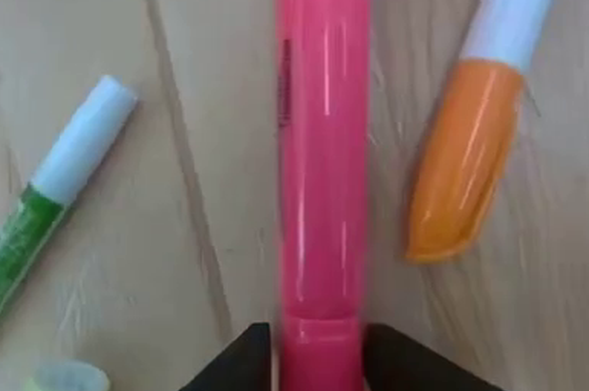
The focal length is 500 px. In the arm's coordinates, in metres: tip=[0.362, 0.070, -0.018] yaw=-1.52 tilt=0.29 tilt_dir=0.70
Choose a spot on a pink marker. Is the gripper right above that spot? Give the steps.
Pink marker: at (322, 206)
Where the gripper would land: (322, 338)
Error right in the image ≈ 0.000 m
Error up in the image ≈ 0.029 m
Image right, in the arm's axes = (cos(yaw), sin(yaw)) = (cos(-1.52), sin(-1.52)) = (0.051, -0.999)
Image up, in the arm's axes = (-sin(yaw), cos(yaw)) = (0.999, 0.051)
Move = error right · image right + error up · image up = 0.000 · (0.051, -0.999) + 0.029 · (0.999, 0.051) = (0.029, 0.001) m
New position = tip + move = (0.362, 0.070) + (0.029, 0.001) = (0.391, 0.071) m
Distance to move = √(0.029² + 0.001²) = 0.029 m
Lined up (within 0.02 m)? 0.029 ≥ 0.02, so no
